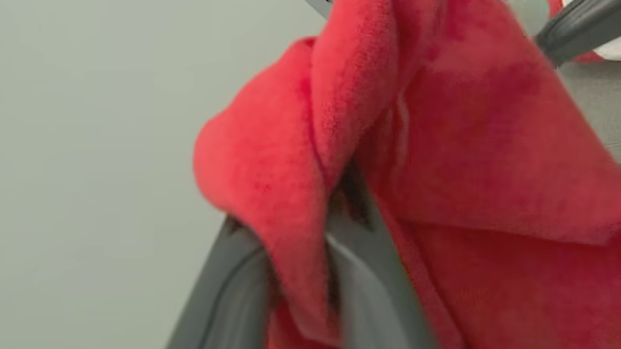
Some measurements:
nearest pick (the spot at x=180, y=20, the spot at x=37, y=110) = The spot at x=37, y=110.
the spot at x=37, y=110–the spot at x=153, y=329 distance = 25.3 centimeters.
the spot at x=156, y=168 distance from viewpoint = 55.7 centimeters.
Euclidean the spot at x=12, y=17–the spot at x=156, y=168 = 21.1 centimeters.
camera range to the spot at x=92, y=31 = 53.0 centimeters.
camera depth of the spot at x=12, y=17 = 47.8 centimeters.
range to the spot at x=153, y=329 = 53.7 centimeters.
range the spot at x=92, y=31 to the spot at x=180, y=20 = 10.7 centimeters.
